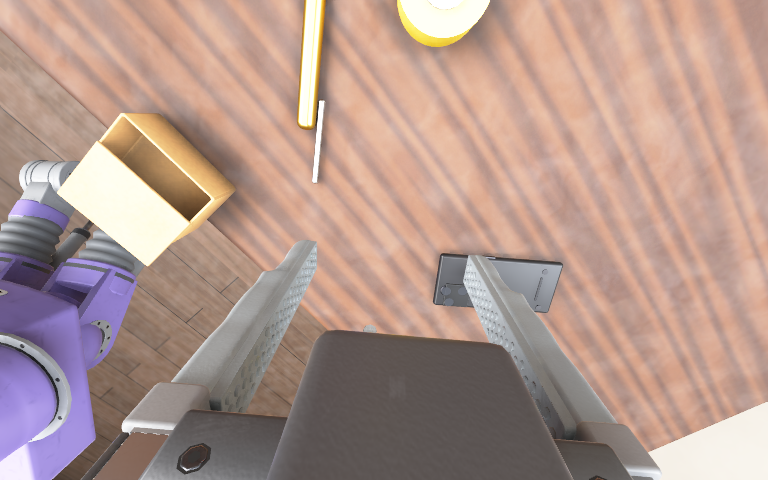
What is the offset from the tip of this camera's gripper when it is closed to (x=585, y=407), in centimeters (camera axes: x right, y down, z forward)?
(4.7, 3.0, -9.1)

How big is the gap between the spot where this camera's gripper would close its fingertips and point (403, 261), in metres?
0.23

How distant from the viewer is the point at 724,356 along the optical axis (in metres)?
0.44

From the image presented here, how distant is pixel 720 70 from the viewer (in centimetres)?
30.8

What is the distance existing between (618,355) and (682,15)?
1.349 feet

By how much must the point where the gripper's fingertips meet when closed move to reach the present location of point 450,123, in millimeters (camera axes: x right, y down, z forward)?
(68, -137, 163)

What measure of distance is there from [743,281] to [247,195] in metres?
0.63

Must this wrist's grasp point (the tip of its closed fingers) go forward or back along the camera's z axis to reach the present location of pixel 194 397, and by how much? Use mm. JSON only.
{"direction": "back", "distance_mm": 100}

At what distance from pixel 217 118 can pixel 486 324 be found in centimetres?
34.7

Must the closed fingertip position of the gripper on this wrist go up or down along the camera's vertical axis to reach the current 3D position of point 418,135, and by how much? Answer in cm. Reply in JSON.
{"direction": "up", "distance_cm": 12.6}

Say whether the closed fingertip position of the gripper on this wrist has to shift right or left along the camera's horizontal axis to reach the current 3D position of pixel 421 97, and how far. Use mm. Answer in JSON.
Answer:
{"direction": "right", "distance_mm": 35}

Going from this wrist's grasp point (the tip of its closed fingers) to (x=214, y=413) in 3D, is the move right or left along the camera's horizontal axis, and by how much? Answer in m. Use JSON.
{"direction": "left", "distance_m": 0.036}

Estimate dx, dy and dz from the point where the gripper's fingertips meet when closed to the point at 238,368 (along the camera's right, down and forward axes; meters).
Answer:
(-0.042, 0.022, -0.087)

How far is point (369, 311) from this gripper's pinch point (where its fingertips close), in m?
0.27

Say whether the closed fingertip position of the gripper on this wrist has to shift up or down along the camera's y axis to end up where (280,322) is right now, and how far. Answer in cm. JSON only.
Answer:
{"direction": "down", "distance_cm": 1.8}

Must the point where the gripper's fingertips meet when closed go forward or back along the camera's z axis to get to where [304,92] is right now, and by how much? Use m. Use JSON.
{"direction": "forward", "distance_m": 0.141}

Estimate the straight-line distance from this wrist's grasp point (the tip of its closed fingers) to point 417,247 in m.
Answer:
0.22

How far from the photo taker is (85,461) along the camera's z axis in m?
1.73

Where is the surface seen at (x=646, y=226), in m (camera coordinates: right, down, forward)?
(0.315, -0.016, 0.370)

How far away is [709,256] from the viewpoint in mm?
383
